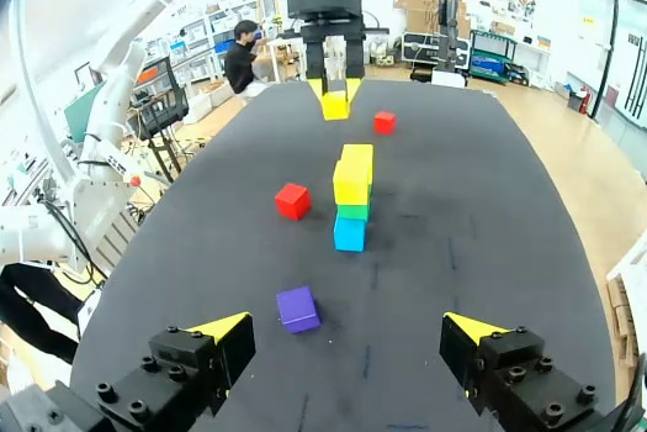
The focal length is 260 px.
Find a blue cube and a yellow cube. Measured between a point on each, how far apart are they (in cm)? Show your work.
Blue cube: at (350, 231), depth ~ 26.8 cm
Yellow cube: at (350, 178), depth ~ 22.5 cm
Gap across the image ~ 4.7 cm
Depth gap = 26.8 - 22.5 = 4.3 cm
Total distance = sqrt(gap across the image**2 + depth gap**2) = sqrt(4.7**2 + 4.3**2) = 6.4 cm
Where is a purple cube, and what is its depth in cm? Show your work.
Location: (295, 303)
Edge pixels: (292, 290), (303, 330)
Size in pixels = sqrt((303 - 292)**2 + (330 - 290)**2) = 41 px
Actual size ~ 3.6 cm
Distance = focal length * actual size / size in pixels = 260 * 3.6 / 41 = 22.8 cm
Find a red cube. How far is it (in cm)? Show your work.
Location: (292, 200)
Edge pixels: (281, 189), (305, 212)
Size in pixels = sqrt((305 - 281)**2 + (212 - 189)**2) = 33 px
Actual size ~ 4.1 cm
Distance = focal length * actual size / size in pixels = 260 * 4.1 / 33 = 32.3 cm
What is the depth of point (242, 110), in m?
0.592
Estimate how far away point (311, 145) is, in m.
0.436
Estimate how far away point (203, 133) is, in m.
2.224
